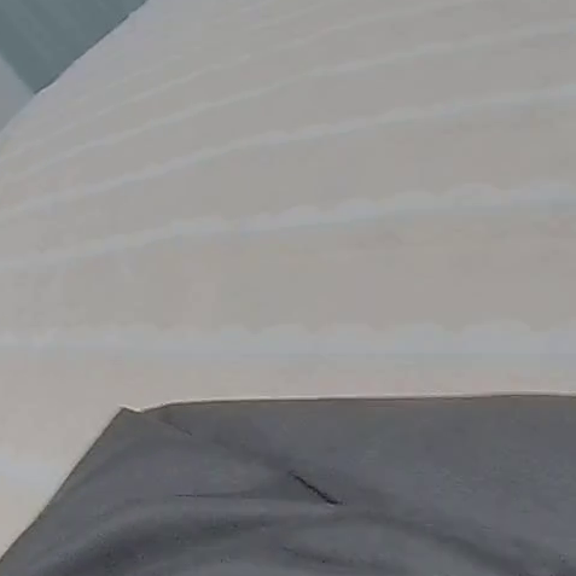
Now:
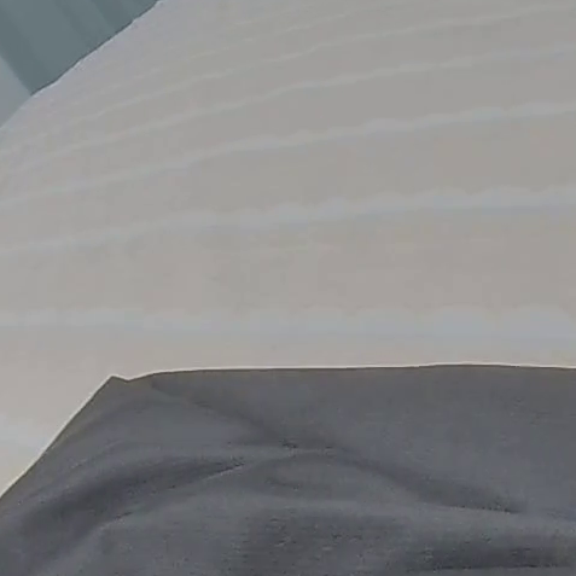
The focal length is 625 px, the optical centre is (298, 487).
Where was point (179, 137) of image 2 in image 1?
[181, 136]
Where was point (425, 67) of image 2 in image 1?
[439, 48]
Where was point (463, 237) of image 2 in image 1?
[497, 239]
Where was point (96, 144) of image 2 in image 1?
[96, 147]
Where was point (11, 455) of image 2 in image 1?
[20, 494]
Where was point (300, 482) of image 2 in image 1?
[333, 544]
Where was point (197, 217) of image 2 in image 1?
[204, 224]
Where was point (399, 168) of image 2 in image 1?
[420, 162]
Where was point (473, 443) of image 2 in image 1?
[529, 491]
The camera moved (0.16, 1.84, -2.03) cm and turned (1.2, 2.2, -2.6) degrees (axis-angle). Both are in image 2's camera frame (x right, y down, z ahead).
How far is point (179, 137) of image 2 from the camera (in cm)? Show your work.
Match in image 1: (181, 136)
Lens distortion: too large to triangulate
Depth by eye: about 44.4 cm
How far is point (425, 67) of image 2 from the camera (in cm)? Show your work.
Match in image 1: (439, 48)
Lens distortion: too large to triangulate
Depth by eye: about 34.4 cm
